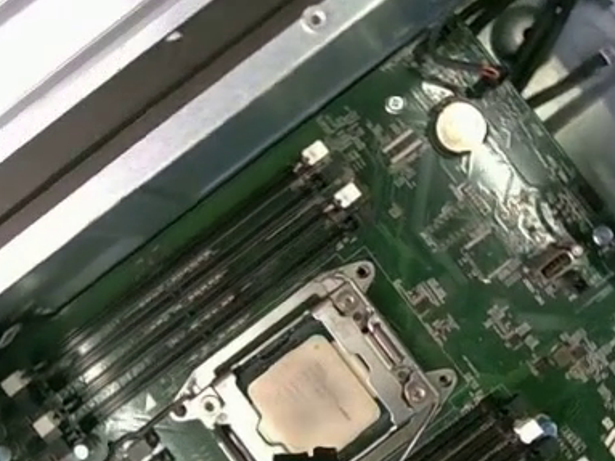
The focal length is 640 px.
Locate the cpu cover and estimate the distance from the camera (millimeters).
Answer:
(219, 405), 253 millimeters

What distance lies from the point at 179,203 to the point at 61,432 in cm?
10.5

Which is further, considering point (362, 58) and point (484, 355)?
point (484, 355)

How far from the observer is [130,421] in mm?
258

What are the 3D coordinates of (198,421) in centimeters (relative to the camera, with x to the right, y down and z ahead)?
(-4.5, 7.8, 25.8)

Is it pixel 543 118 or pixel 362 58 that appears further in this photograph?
pixel 543 118

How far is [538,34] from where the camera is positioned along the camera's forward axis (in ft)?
0.90

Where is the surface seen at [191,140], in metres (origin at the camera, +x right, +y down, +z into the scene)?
(-0.020, -0.016, 0.112)

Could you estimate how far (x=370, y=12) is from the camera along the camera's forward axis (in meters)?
0.11

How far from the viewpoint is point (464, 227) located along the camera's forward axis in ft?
0.87

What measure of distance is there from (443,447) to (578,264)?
0.09m

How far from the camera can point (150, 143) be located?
111 mm

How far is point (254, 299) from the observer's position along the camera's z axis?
25.8cm

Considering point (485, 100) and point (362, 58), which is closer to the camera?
point (362, 58)

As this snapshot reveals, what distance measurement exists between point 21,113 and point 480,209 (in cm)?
20.5

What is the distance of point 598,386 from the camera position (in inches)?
10.53

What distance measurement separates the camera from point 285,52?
11.2cm

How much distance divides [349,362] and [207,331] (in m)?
0.06
